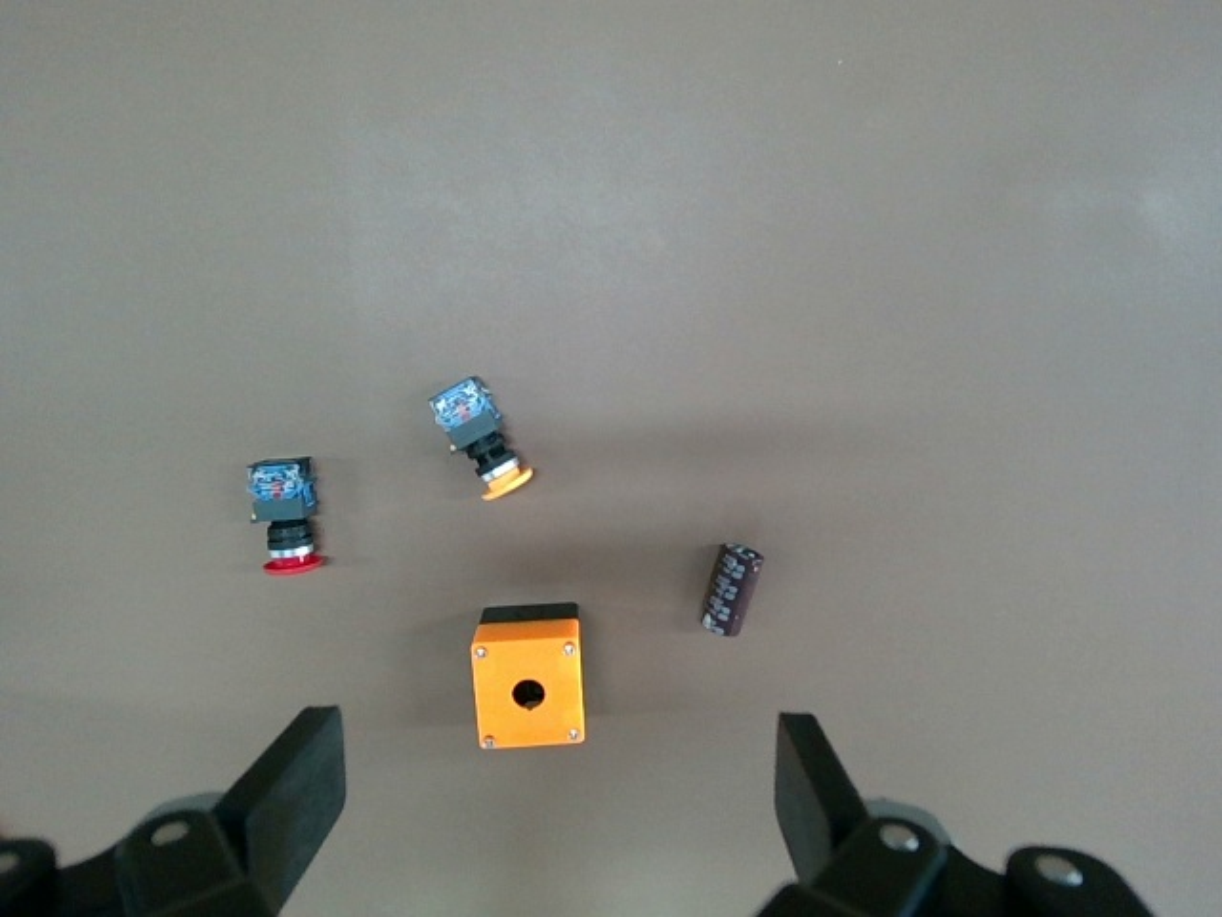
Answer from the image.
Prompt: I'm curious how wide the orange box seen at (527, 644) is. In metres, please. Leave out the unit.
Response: 0.071

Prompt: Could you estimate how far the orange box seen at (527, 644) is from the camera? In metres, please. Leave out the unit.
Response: 0.490

